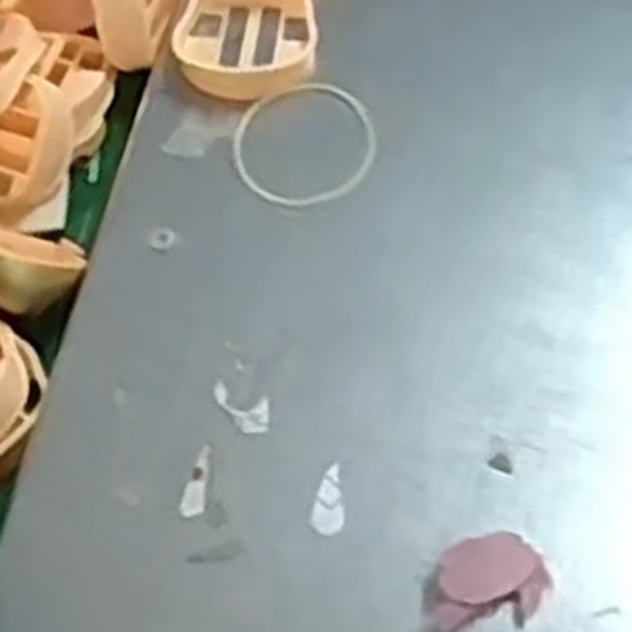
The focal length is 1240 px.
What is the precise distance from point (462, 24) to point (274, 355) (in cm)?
17.3

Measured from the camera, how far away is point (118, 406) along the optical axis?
1.374ft

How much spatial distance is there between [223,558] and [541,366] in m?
0.121

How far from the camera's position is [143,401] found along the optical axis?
0.419 meters

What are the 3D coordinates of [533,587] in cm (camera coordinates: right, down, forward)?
(6.5, 8.0, 37.7)

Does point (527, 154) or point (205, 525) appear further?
point (527, 154)

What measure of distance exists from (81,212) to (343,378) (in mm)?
148

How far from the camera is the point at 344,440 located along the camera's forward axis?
409 millimetres

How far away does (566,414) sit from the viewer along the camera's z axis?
0.408 metres

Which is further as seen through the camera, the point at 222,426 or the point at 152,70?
the point at 152,70

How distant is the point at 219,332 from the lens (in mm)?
431

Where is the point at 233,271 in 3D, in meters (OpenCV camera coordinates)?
(-0.029, -0.016, 0.440)

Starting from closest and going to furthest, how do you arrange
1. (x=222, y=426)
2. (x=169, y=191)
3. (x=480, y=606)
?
(x=480, y=606) < (x=222, y=426) < (x=169, y=191)

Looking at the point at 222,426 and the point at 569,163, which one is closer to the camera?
the point at 222,426

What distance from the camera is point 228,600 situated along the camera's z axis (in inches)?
15.21

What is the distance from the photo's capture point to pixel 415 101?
0.479 m

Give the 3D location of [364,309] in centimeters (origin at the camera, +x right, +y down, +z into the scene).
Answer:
(1.7, -0.3, 43.1)

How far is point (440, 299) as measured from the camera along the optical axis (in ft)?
1.414

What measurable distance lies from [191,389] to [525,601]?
0.128m

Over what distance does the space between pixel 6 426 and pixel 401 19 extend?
223mm

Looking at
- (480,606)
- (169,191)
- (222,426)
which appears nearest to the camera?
(480,606)

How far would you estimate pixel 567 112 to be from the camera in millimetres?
477

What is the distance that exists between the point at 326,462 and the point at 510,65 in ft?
0.612
